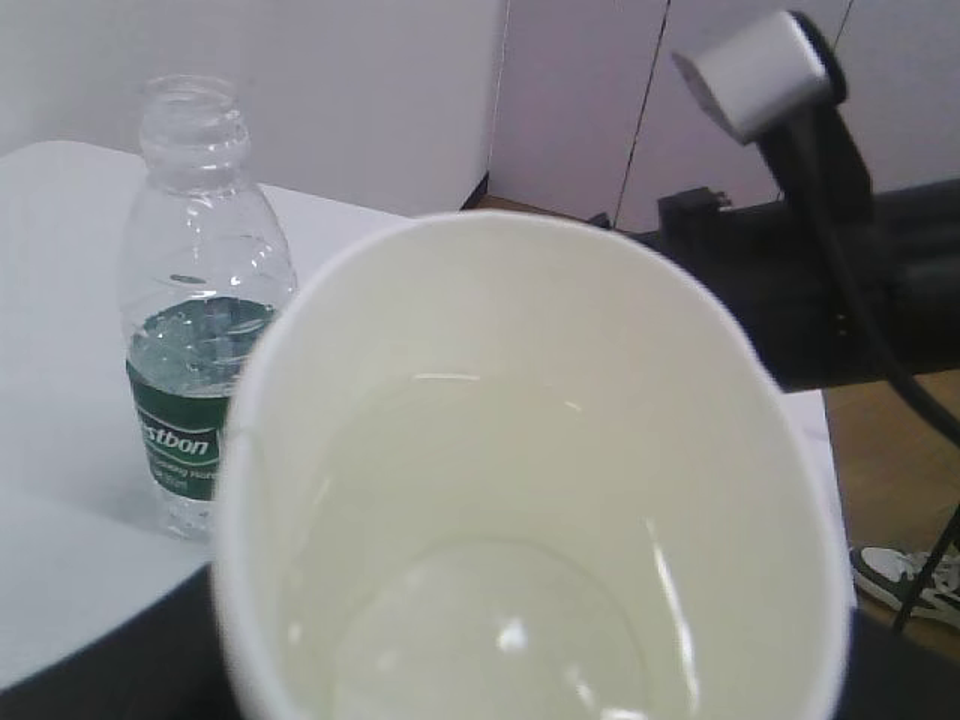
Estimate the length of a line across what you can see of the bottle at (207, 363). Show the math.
True size ≈ 17.0 cm
Opposite edges: (207, 78), (207, 533)
Size in the image = 533 - 78 = 455 px
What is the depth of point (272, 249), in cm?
25.3
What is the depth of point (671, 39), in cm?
199.5
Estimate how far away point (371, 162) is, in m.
1.267
